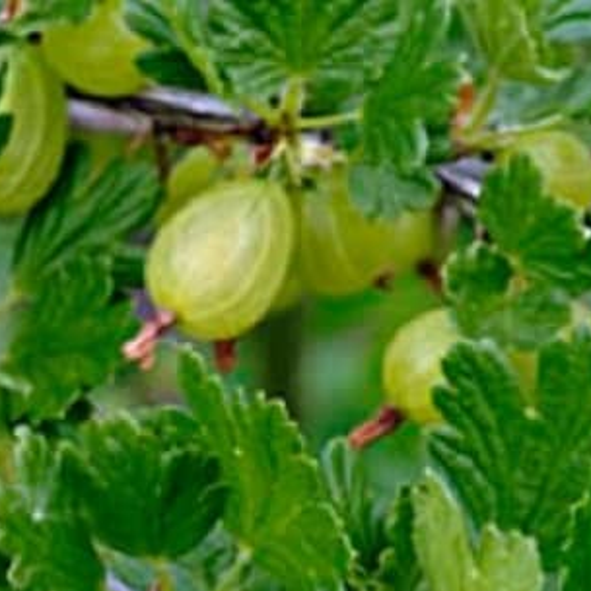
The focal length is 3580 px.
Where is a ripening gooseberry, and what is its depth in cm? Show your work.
Location: (26, 127)
Opposite edges: (20, 43), (20, 212)
Size in the image = 212 − 43 = 169 px
Actual size ≈ 2.1 cm
Depth = focal length × actual size ÷ size in the image = 3580 × 2.1 ÷ 169 = 44.5 cm
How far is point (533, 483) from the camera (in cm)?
39.9
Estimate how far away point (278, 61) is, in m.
0.41
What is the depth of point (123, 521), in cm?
39.8
